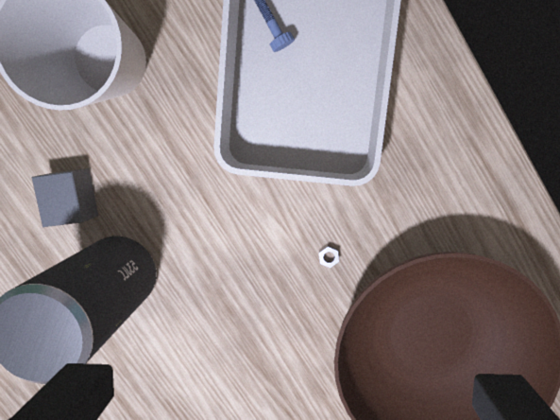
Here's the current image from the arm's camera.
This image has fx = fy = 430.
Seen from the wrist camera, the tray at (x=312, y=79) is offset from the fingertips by 7 millimetres to the right.
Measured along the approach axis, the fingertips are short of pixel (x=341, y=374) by 235 millimetres.
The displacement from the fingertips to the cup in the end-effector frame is 187 millimetres to the left, 123 millimetres up and 259 millimetres forward.
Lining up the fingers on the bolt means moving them 23 millimetres to the left and 135 millimetres up.
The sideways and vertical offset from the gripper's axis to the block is 190 millimetres to the left and 3 millimetres up.
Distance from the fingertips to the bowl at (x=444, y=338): 326 millimetres.
